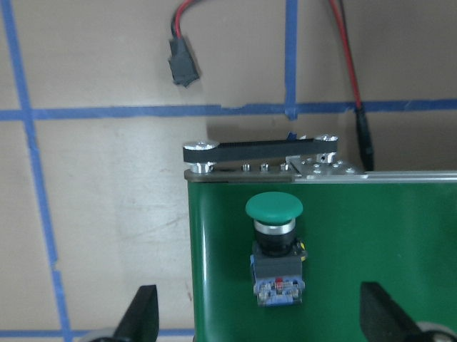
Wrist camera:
<question>Relative to my fingertips, how far to the side is the green cap, in meters? Digits only. Use signs: + is right.</question>
<answer>0.018</answer>
<question>What's the forward offset of the green cap from the fingertips along the tool axis, in meters? Digits only.</question>
<answer>0.077</answer>
<question>Using the camera on my hand, how far up or down is the green cap from where I point, in meters? Digits only. Count down as positive.</question>
<answer>-0.023</answer>
